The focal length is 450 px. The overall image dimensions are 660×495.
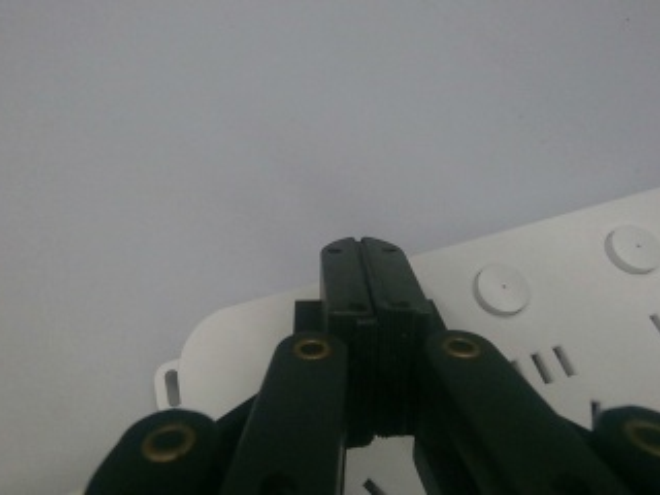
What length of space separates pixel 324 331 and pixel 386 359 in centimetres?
1.1

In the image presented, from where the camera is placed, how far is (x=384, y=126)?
187 millimetres

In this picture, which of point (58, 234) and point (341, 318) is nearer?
point (341, 318)

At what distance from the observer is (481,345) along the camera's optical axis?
7.2 centimetres

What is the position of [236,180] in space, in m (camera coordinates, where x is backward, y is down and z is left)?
(-0.172, -0.026, 0.036)

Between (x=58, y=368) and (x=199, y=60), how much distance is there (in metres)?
0.141

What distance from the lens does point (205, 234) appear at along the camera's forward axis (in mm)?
161

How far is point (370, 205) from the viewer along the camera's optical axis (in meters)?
0.169

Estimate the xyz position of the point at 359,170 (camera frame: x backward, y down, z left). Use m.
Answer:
(-0.176, -0.030, -0.011)

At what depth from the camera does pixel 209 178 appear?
0.172 meters

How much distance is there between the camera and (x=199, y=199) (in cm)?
16.7

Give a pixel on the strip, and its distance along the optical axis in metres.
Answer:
(595, 310), 0.121 metres

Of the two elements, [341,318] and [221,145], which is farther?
[221,145]

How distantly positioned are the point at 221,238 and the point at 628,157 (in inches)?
6.44

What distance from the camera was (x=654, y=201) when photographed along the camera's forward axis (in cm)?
13.9

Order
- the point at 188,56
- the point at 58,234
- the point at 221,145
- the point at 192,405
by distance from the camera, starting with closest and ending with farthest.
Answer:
the point at 192,405 < the point at 58,234 < the point at 221,145 < the point at 188,56

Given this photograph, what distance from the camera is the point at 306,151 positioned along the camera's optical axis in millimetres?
179

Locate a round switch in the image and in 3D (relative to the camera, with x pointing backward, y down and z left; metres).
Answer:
[502, 287], at (-0.121, 0.011, -0.046)

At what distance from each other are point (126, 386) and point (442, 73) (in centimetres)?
17.9
